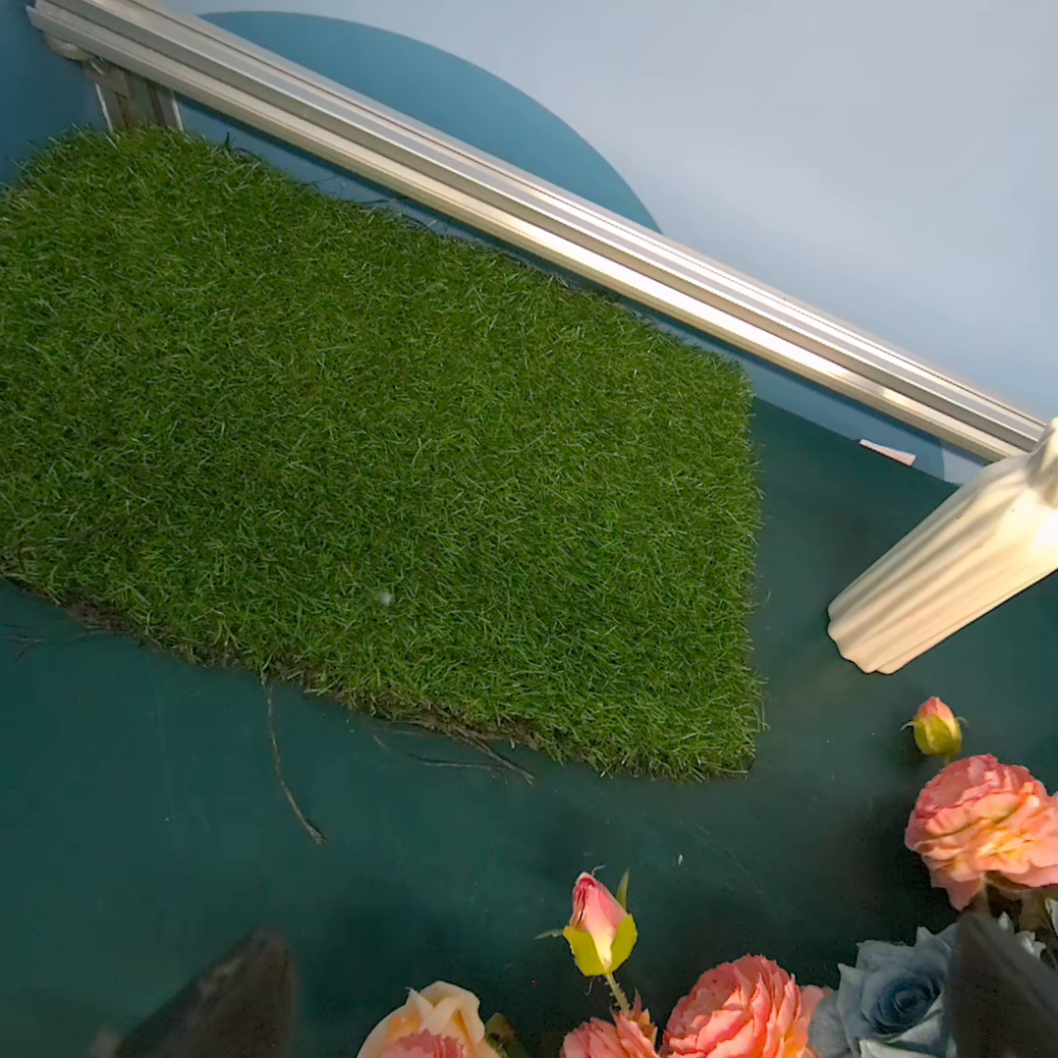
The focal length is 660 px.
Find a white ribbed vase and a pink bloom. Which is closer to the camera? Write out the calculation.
White ribbed vase: at (1007, 528), depth ≈ 30.2 cm
Pink bloom: at (739, 1024), depth ≈ 25.5 cm
Compare the depths: 25.5 < 30.2
Closer: pink bloom
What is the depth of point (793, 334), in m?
0.425
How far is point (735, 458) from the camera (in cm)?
44.6
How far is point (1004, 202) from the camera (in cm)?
38.7
